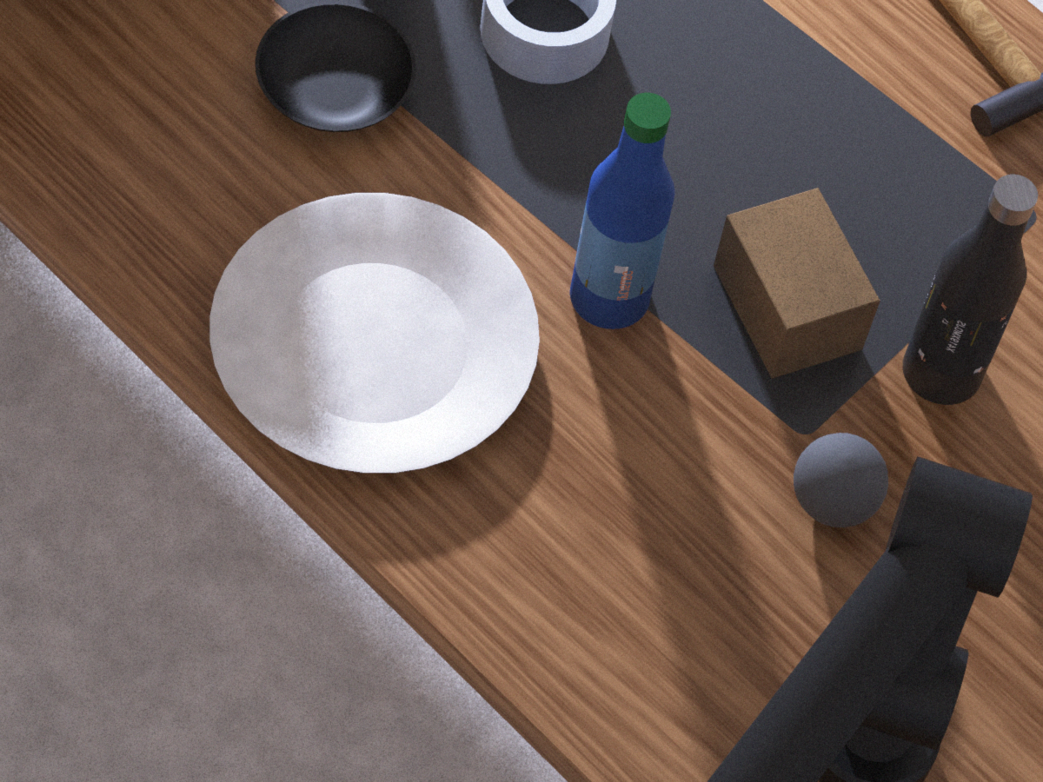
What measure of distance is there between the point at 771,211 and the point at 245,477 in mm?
1089

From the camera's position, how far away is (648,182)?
196.6cm

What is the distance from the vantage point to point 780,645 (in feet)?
6.517

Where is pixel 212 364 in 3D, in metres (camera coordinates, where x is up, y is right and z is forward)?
(0.019, -0.223, 2.062)

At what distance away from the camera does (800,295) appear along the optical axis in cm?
205.3

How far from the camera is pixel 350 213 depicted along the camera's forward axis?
211.7cm

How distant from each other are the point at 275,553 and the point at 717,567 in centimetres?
106.3

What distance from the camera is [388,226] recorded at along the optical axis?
2119 millimetres

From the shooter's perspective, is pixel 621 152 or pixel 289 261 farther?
pixel 289 261

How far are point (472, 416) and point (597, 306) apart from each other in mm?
128

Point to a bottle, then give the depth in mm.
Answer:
(625, 221), 1986 mm

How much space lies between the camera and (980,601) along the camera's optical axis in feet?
6.619

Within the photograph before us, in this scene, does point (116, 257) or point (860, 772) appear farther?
point (116, 257)

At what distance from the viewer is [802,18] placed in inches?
89.37

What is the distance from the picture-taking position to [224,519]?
3.015 m

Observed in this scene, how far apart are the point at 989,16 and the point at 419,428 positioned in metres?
0.588

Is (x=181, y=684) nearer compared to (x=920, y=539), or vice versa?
(x=920, y=539)

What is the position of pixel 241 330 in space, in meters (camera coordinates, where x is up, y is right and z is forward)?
(0.044, -0.202, 2.061)
